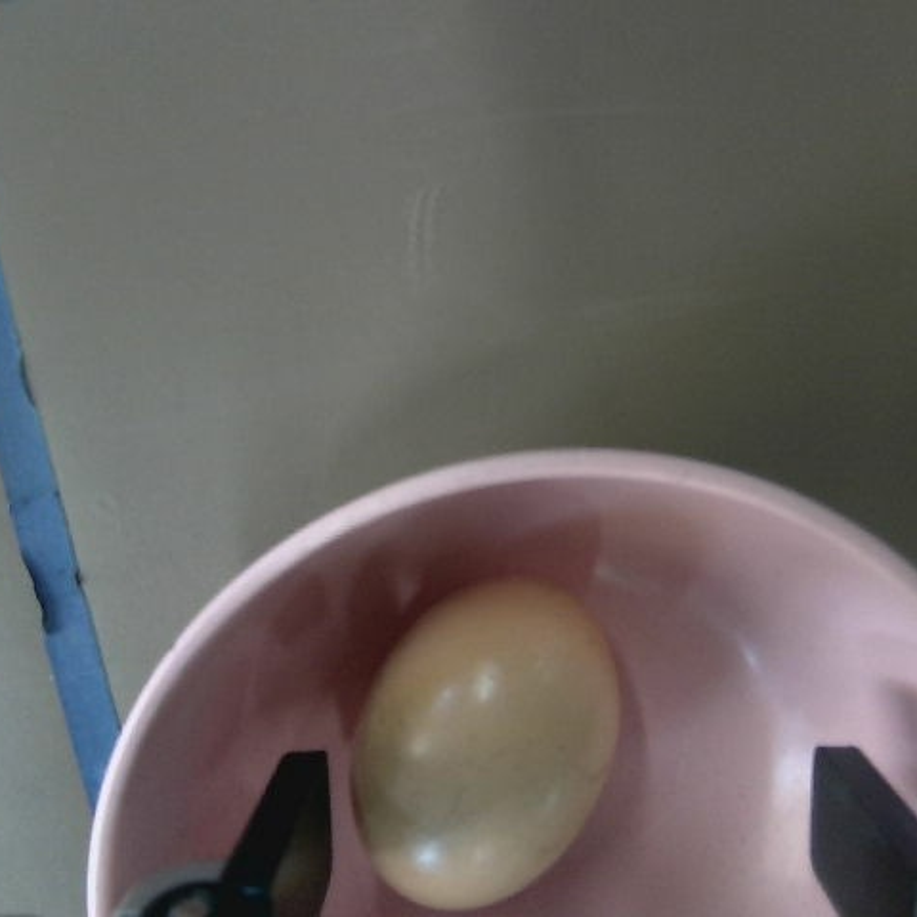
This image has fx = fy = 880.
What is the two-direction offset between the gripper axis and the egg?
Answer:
Left: 0.014m / up: 0.020m.
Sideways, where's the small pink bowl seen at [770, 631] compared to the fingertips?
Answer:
Right: 0.034m.
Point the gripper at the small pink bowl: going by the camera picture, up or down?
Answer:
Up.
